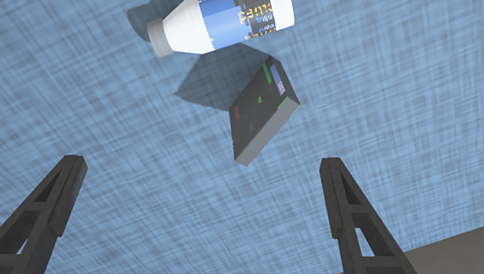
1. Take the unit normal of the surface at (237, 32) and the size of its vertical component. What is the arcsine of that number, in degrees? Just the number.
65
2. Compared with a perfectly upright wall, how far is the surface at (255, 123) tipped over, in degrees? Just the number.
0
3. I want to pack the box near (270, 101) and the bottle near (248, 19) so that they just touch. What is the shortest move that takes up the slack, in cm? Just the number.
3
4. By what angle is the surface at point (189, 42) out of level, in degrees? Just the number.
28
